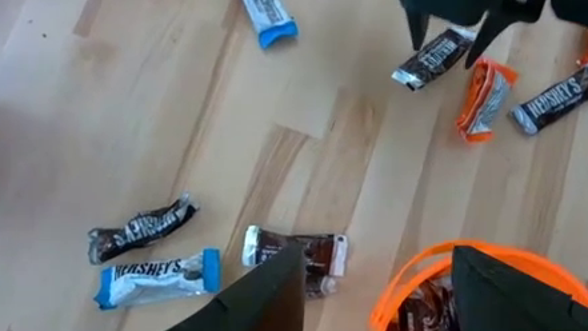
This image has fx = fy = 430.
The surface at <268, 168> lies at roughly 14 inches from the camera.
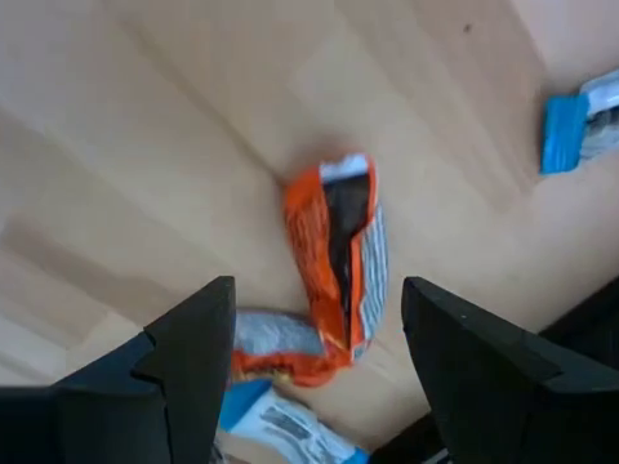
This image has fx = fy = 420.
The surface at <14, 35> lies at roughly 4 inches from the camera.
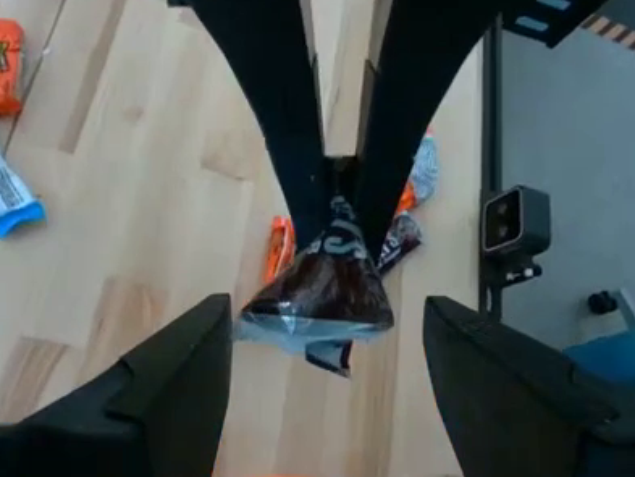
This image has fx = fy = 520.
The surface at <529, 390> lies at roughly 3 inches from the camera.
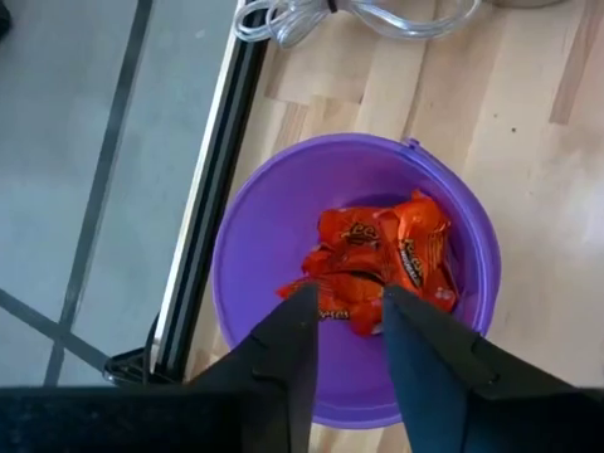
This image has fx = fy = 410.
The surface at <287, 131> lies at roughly 14 inches from the camera.
